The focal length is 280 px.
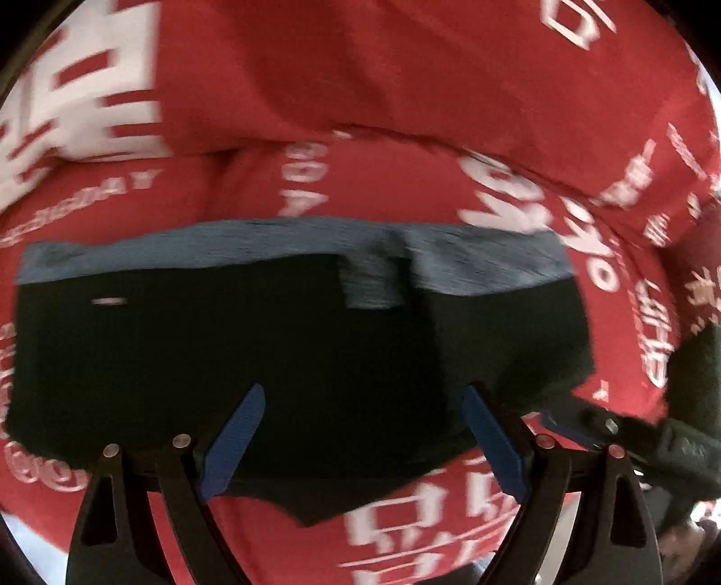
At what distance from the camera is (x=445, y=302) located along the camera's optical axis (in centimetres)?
20.3

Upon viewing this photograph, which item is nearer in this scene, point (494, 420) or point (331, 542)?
point (494, 420)

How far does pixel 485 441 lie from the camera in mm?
89

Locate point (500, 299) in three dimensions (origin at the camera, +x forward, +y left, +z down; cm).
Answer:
(21.7, -11.6, -0.6)

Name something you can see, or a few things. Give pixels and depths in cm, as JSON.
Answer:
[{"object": "red printed bedcover", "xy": [406, 113], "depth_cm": 23.1}, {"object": "black pants", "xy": [280, 351], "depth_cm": 17.5}, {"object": "grey-blue waistband", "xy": [473, 266], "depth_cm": 21.6}]

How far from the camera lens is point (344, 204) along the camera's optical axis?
236mm

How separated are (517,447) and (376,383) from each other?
4.72 inches

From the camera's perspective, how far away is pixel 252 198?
225 millimetres

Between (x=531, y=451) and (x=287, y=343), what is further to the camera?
(x=287, y=343)

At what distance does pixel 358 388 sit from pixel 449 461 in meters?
0.095

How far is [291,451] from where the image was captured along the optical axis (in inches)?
6.19

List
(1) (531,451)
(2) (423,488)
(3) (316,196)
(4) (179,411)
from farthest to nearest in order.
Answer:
(3) (316,196), (2) (423,488), (4) (179,411), (1) (531,451)

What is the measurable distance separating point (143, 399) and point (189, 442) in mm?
117

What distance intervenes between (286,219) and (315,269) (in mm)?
42

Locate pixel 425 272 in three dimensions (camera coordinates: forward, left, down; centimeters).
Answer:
(20.1, -4.5, -2.5)

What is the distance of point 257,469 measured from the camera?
147mm

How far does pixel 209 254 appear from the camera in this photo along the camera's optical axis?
17.0 centimetres

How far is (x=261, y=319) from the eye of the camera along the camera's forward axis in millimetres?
179
